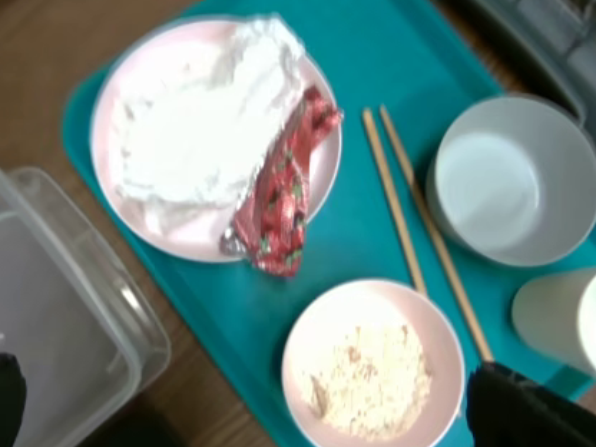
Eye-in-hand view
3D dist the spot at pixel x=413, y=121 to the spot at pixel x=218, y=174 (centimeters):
16.4
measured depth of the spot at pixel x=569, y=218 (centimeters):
36.1
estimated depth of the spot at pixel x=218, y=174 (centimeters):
33.7
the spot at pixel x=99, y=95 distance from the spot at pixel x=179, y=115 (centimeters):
6.0
